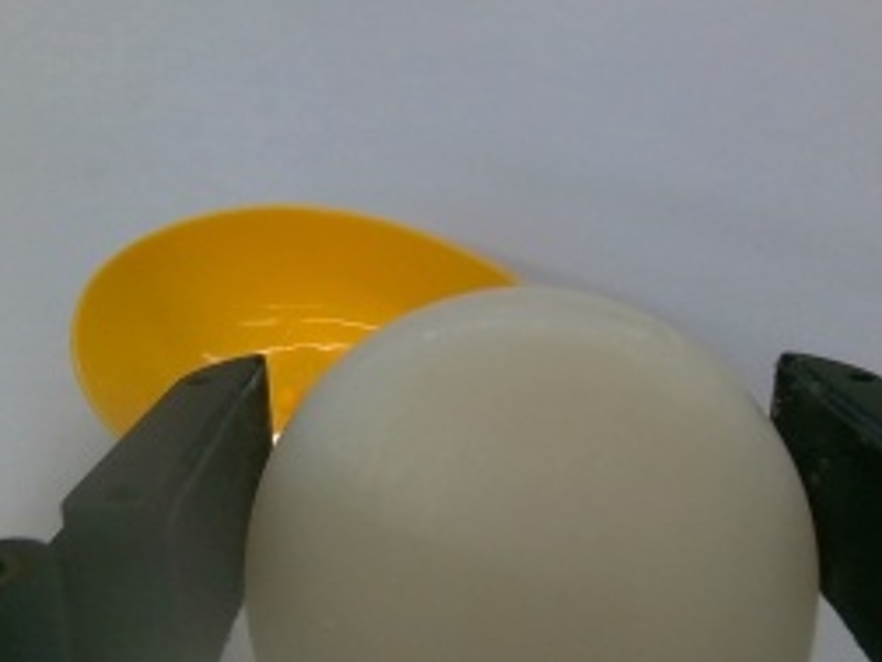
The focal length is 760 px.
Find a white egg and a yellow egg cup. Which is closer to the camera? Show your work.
White egg: pixel (533, 541), depth ≈ 7.1 cm
Yellow egg cup: pixel (260, 278), depth ≈ 18.9 cm
Comparison: 7.1 < 18.9
Answer: white egg
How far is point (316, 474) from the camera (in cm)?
7.7
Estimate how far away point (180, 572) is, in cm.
6.6
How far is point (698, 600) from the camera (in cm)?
7.1
